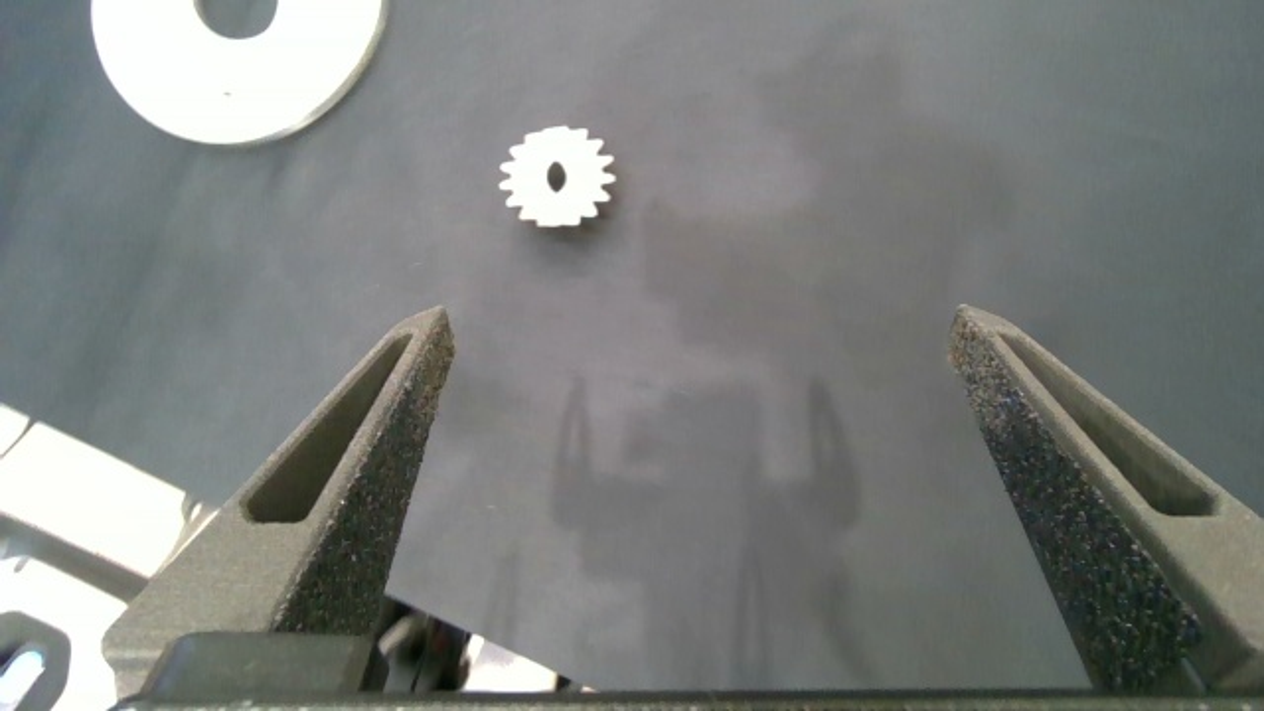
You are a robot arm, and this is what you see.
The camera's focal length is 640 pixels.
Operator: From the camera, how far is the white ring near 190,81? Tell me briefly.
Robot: It's about 30.1 cm away.
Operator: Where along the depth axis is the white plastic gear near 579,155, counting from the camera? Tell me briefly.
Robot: 26.4 cm from the camera.
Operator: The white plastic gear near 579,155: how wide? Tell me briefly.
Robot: 4.2 cm wide.
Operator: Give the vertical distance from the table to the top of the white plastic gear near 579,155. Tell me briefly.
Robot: Its top is 2.4 cm up.
